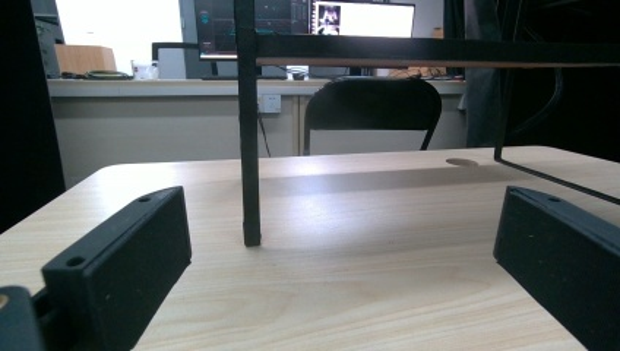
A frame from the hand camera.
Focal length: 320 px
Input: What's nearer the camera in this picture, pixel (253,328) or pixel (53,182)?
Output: pixel (253,328)
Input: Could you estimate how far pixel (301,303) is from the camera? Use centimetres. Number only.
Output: 21.3
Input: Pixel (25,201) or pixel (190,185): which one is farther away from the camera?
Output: pixel (25,201)
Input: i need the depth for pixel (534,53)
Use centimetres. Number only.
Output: 27.9
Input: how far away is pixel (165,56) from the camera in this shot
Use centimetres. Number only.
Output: 203.7
